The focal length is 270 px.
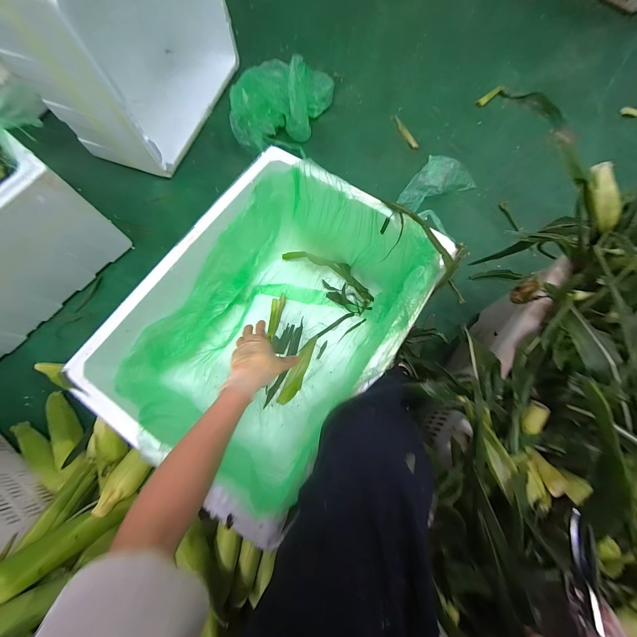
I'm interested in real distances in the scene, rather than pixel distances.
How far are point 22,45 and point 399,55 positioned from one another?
3.954ft

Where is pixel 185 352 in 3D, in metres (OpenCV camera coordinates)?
(-0.317, 0.082, 0.651)

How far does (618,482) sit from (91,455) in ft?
3.00

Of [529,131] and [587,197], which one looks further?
[529,131]

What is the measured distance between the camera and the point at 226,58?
113.8 centimetres

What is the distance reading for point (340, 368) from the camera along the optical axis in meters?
0.73

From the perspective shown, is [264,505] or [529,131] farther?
[529,131]

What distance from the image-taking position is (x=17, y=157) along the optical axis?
1.874 ft

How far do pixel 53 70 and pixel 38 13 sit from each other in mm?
172

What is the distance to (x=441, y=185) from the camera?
0.87 m

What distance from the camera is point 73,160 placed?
2.772 ft

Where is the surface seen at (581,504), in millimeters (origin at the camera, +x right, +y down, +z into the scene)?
(323, 228, 336)

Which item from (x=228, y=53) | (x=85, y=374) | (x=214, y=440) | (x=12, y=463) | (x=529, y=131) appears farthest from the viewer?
(x=228, y=53)

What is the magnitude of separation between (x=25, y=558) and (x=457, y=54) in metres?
1.89

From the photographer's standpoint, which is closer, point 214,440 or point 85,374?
point 214,440

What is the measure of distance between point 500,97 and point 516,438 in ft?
4.17

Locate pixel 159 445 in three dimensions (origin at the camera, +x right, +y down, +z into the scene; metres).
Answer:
(-0.241, 0.192, 0.413)

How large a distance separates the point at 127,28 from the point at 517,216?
1.37m

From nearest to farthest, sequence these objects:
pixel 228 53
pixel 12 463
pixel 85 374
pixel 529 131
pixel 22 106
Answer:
pixel 85 374 < pixel 12 463 < pixel 22 106 < pixel 529 131 < pixel 228 53

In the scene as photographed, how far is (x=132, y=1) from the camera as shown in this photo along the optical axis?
0.82 meters

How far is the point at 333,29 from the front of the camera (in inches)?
44.84

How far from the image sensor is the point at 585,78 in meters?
1.10

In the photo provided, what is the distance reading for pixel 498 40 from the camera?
1.11 metres
